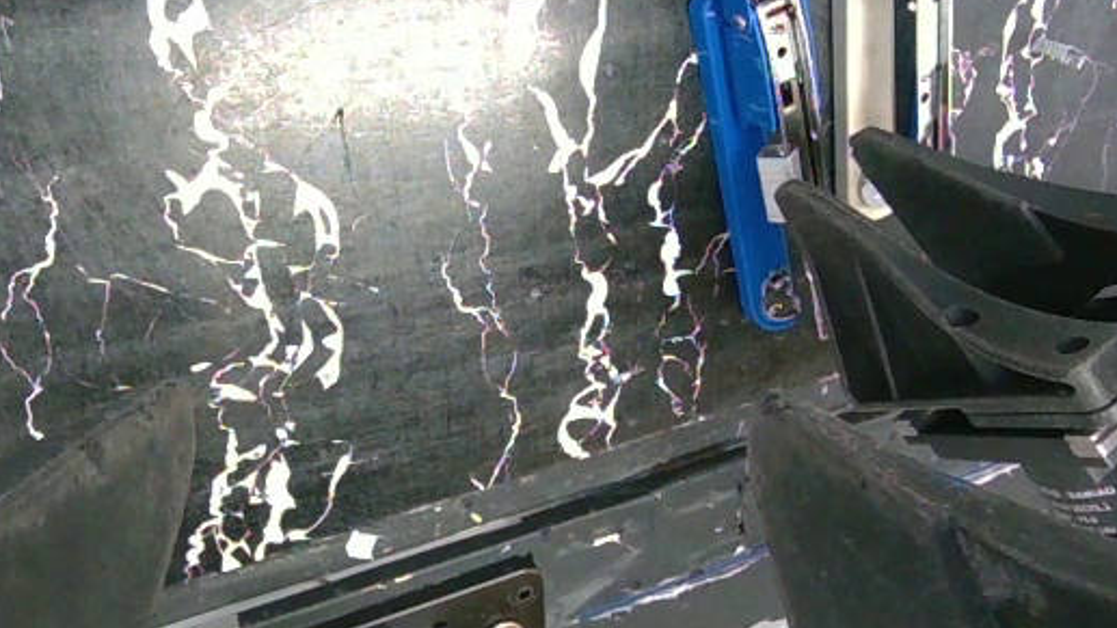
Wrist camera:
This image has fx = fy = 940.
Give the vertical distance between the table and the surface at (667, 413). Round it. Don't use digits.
Zero centimetres.
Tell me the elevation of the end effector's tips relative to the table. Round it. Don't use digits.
Sixteen centimetres.
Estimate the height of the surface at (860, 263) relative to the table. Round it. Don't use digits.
Eight centimetres.
